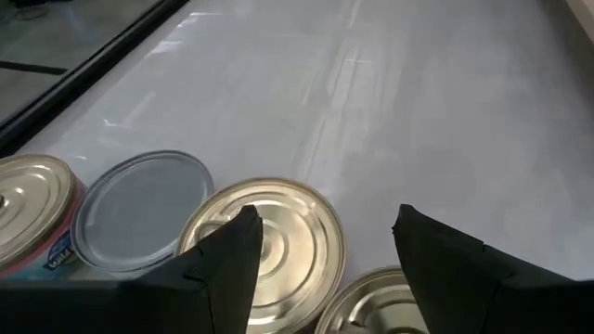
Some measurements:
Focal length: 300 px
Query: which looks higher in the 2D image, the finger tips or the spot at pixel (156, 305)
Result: The finger tips
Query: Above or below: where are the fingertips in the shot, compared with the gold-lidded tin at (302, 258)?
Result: Above
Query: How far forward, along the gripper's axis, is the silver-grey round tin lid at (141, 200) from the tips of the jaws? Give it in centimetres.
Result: Approximately 7.3 centimeters
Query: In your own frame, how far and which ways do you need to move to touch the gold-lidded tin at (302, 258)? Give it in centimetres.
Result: 0.9 centimeters to the left; 3.6 centimeters down; 2.8 centimeters forward
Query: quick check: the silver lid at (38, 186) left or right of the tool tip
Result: Left
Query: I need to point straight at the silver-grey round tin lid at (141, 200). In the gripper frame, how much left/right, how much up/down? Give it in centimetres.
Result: 11.0 centimeters to the left; 2.7 centimeters down
